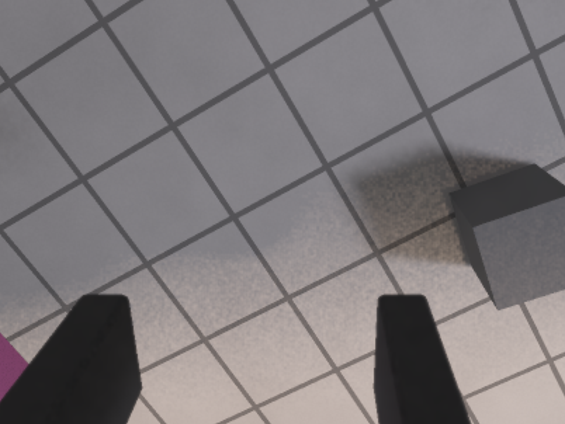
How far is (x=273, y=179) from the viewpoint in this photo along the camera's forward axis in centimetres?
17.1

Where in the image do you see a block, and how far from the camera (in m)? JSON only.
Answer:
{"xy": [523, 235], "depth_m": 0.143}

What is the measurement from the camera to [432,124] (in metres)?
0.161

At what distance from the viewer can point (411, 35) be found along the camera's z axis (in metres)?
0.152

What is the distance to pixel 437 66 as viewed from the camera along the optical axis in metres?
0.155

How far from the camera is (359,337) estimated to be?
19.1 cm

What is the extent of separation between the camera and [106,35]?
158 millimetres

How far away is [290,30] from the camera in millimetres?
154

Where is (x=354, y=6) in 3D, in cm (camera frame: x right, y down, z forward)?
(2.1, -5.8, 15.1)

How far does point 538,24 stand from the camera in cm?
14.9
